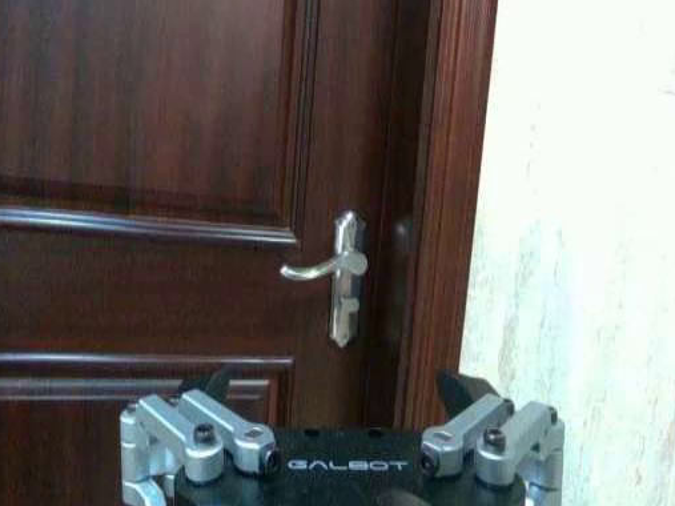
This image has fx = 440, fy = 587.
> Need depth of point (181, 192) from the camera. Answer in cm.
About 54.3 cm.
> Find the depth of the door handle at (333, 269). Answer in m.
It's about 0.565 m away.
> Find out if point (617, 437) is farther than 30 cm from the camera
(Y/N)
Y
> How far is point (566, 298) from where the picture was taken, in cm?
That's 60.9 cm.
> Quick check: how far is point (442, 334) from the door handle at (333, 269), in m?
Roughly 0.148 m in a straight line.
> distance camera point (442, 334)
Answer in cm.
Roughly 54.3 cm.
